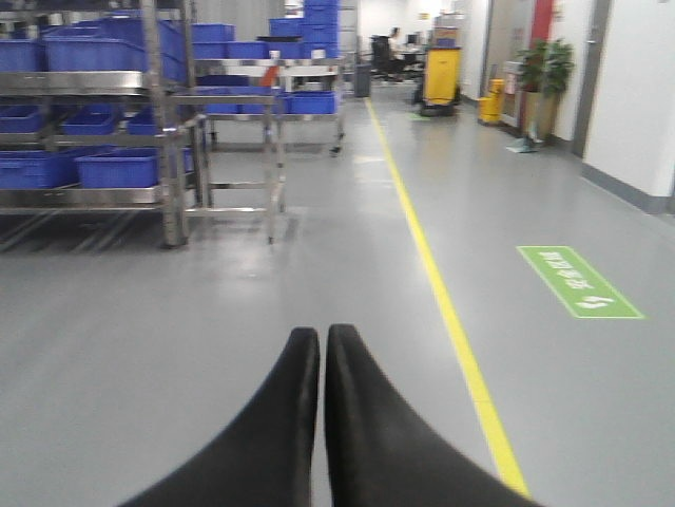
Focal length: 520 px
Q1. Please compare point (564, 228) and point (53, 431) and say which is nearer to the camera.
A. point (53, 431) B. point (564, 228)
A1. A.

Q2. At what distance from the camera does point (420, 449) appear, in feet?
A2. 0.2 feet

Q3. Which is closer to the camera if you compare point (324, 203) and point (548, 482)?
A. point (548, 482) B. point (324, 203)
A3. A.

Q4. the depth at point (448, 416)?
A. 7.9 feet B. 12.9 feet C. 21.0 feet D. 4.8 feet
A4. D.

